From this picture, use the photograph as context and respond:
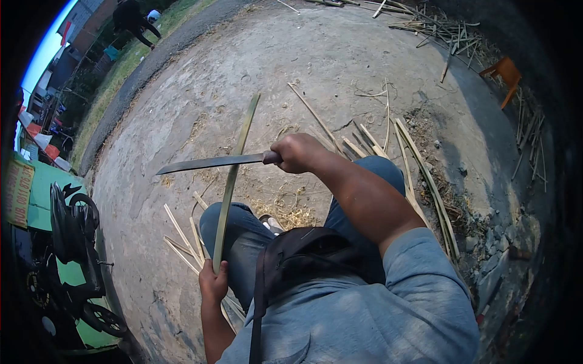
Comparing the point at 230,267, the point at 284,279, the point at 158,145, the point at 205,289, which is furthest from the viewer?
the point at 158,145

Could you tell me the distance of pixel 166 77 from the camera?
133.9cm

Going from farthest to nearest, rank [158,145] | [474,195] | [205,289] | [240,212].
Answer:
1. [158,145]
2. [474,195]
3. [240,212]
4. [205,289]

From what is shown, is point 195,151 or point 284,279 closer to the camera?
point 284,279

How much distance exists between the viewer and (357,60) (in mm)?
941

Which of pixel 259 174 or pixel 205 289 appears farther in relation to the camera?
pixel 259 174

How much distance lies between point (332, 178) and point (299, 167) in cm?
7.5

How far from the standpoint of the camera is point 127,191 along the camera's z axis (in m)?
0.992

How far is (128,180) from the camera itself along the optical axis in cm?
102.0

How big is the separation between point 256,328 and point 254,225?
290 millimetres

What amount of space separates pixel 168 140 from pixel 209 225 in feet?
3.210

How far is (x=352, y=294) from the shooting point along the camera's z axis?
0.252 m

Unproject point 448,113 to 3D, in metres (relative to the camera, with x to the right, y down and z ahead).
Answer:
(0.901, -0.414, 0.733)

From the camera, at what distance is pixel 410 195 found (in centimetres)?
70.1

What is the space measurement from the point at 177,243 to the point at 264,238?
2.239 feet

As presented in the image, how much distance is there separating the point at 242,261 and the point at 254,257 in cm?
3.1

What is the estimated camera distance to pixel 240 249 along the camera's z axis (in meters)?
0.422

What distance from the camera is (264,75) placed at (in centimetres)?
103.8

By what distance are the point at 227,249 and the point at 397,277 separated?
0.368m

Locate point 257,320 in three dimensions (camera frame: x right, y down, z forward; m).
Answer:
(-0.053, 0.203, 0.223)

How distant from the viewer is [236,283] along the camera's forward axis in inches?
16.67

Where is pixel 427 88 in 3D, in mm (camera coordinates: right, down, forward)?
(795, -575, 779)

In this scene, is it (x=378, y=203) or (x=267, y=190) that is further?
(x=267, y=190)
